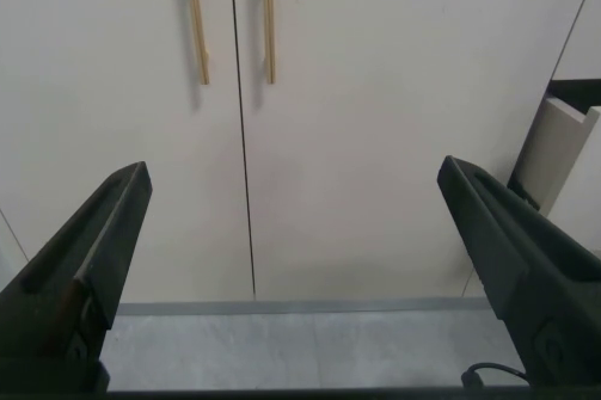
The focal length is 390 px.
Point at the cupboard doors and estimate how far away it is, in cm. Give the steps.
Position in the image: (366, 149)
Edge pixels: (245, 134), (525, 134)
Span in pixels = 525 − 245 = 280 px
Real span ≈ 39.1 cm
Distance = focal length × real span ÷ span in pixels = 390 × 39.1 ÷ 280 = 54.5 cm
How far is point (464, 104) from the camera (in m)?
0.513
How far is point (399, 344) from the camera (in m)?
0.762
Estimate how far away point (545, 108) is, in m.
0.515
